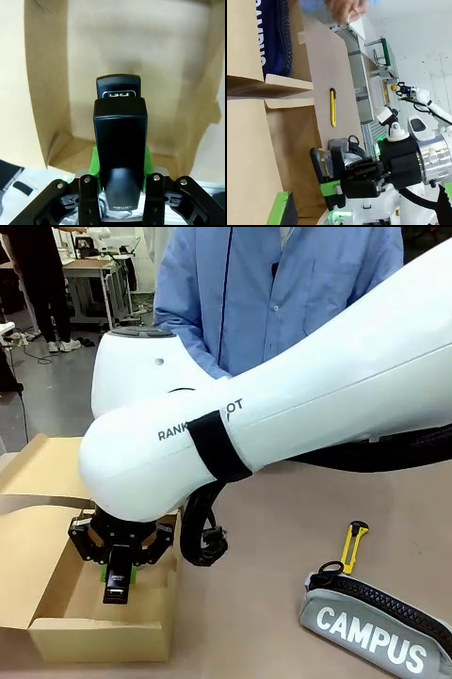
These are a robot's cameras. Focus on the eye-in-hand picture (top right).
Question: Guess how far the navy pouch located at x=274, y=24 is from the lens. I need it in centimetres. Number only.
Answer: 48.4

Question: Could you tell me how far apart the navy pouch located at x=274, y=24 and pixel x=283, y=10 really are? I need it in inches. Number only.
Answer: 1.6

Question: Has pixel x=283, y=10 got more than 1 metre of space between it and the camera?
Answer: no

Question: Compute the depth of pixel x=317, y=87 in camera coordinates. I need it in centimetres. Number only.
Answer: 77.8

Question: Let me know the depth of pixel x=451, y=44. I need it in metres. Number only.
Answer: 3.291

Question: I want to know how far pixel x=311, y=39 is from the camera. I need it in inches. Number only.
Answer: 31.6

